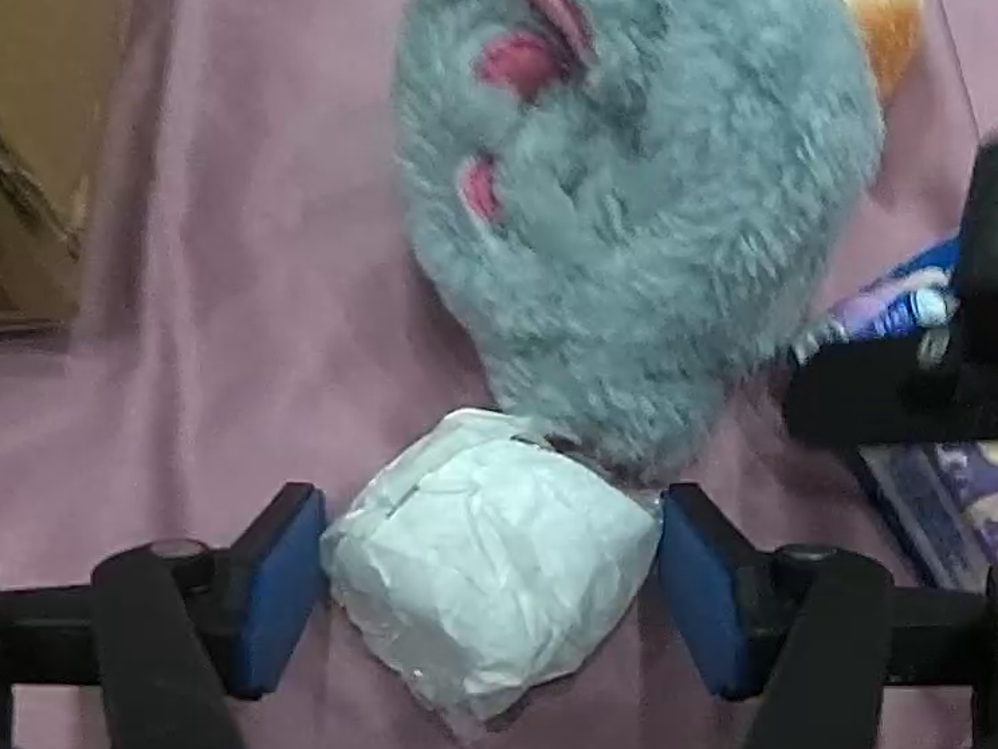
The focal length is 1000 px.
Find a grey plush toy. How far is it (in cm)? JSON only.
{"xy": [639, 120], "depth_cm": 14.2}
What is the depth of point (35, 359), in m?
0.174
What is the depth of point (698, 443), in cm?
16.9
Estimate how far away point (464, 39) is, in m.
0.152
